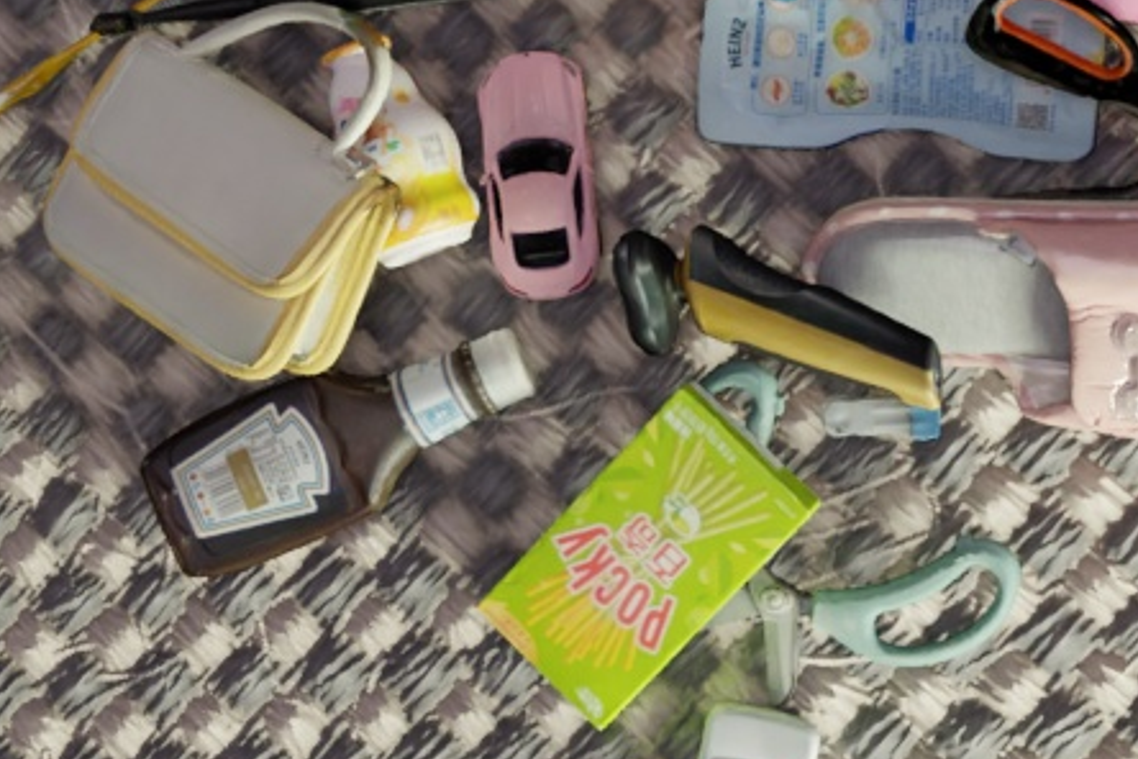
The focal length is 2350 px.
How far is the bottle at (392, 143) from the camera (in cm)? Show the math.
Edge pixels: (354, 43), (429, 257)
Real size across the view ≈ 11.0 cm
Size in pixels = √((429 − 354)² + (257 − 43)²) = 227 px
Depth = focal length × real size / size in pixels = 2350 × 11.0 / 227 = 113.9 cm
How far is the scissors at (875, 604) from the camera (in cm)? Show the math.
Edge pixels: (714, 369), (788, 700)
Real size across the view ≈ 16.1 cm
Size in pixels = √((788 − 714)² + (700 − 369)²) = 339 px
Depth = focal length × real size / size in pixels = 2350 × 16.1 / 339 = 111.6 cm
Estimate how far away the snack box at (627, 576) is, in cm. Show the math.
Edge pixels: (754, 438), (537, 670)
Real size across the view ≈ 15.1 cm
Size in pixels = √((754 − 537)² + (670 − 438)²) = 318 px
Depth = focal length × real size / size in pixels = 2350 × 15.1 / 318 = 111.6 cm
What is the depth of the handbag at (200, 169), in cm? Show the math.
Edge pixels: (252, 11), (252, 383)
Real size across the view ≈ 17.7 cm
Size in pixels = 383 − 11 = 372 px
Depth = focal length × real size / size in pixels = 2350 × 17.7 / 372 = 111.8 cm
